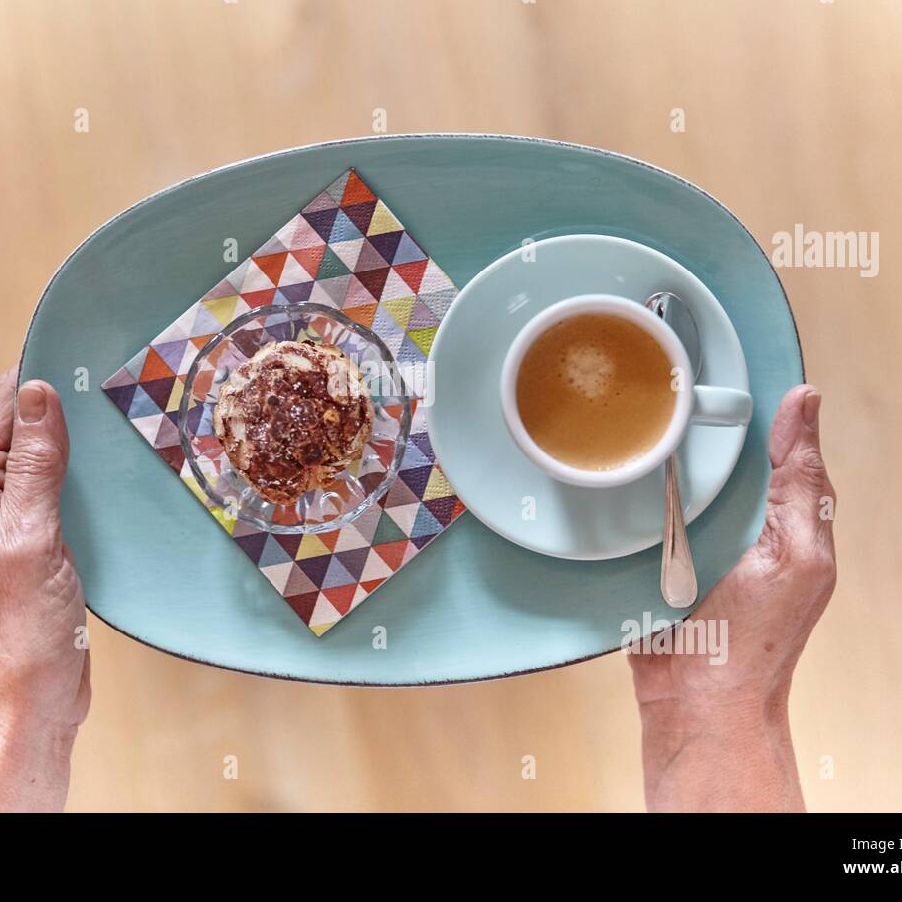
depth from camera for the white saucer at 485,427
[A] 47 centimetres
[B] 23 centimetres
[A]
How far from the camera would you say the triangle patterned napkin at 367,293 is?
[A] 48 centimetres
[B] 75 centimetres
[A]
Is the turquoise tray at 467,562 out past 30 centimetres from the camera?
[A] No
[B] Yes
[B]
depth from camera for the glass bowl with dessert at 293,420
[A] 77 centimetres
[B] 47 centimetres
[B]
